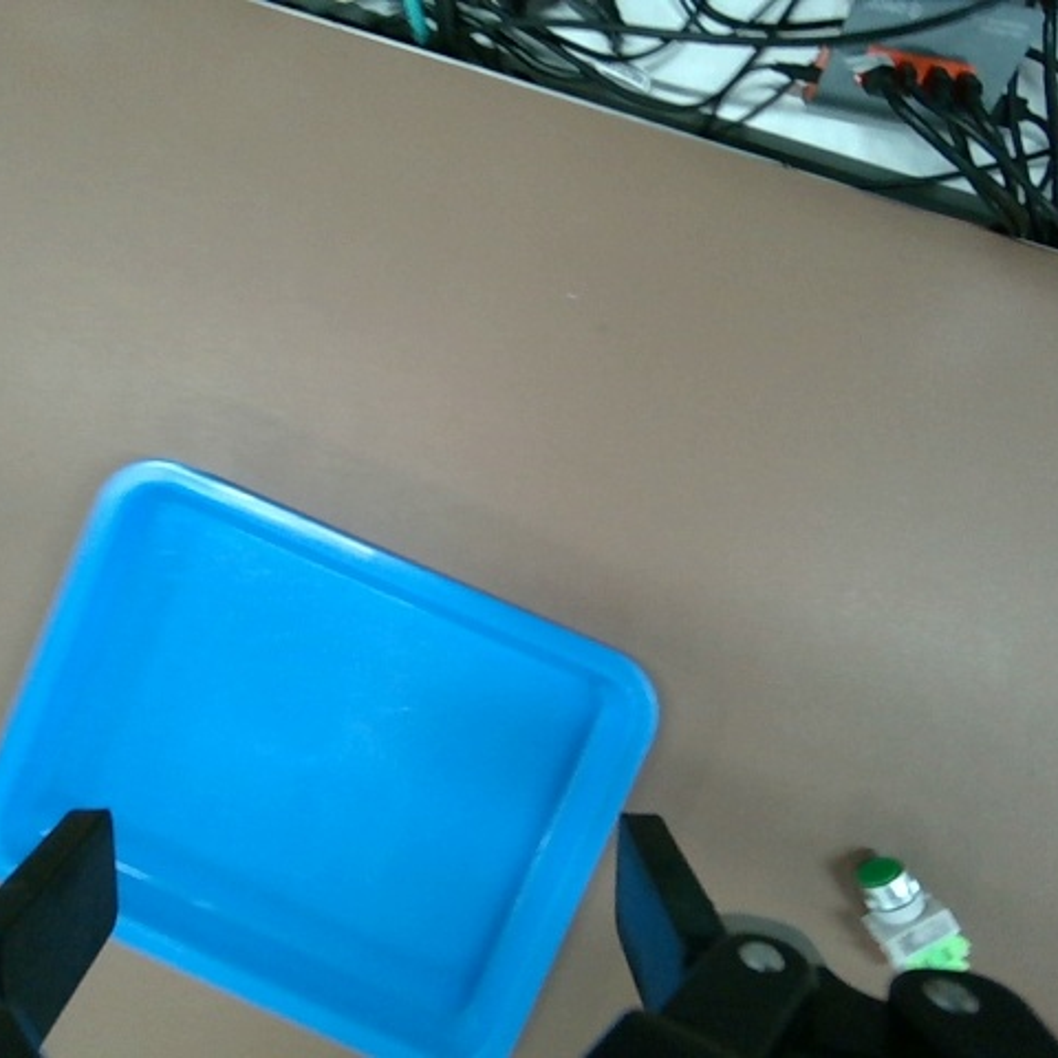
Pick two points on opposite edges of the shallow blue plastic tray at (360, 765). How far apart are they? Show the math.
Physical size: about 33.3 cm
Edge pixels: (35, 655), (581, 891)
Size in pixels = sqrt((581 - 35)^2 + (891 - 655)^2) = 595 px
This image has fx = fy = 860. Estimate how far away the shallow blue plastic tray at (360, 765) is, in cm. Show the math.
Depth = focal length * physical size / size in pixels = 860 * 33.3 / 595 = 48.1 cm
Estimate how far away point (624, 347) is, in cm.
48.7
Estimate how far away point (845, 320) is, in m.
0.480
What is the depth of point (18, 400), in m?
0.506
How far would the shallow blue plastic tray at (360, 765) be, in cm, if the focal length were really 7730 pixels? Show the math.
Depth = focal length * physical size / size in pixels = 7730 * 33.3 / 595 = 432.6 cm
